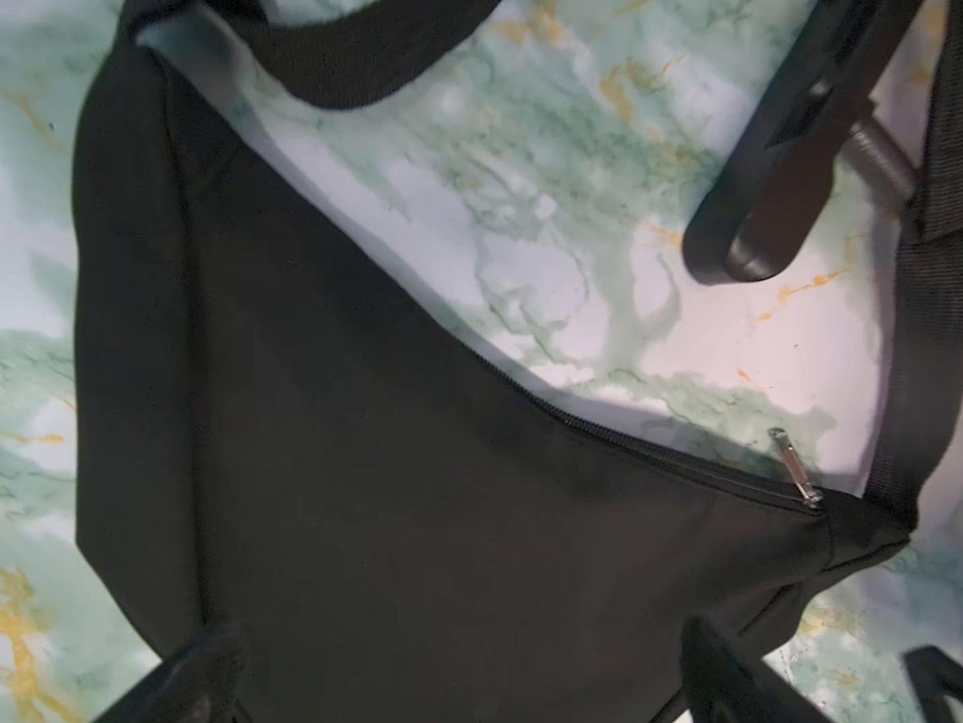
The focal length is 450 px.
<question>How far is the black crescent-shaped fabric bag located at (x=413, y=492) displaced sideways from the gripper fingers, in inches?</question>
<answer>left 0.6</answer>
<question>how far ahead of the gripper tips is the black crescent-shaped fabric bag located at (x=413, y=492) along its axis
Answer in inches.</question>
<answer>2.8</answer>
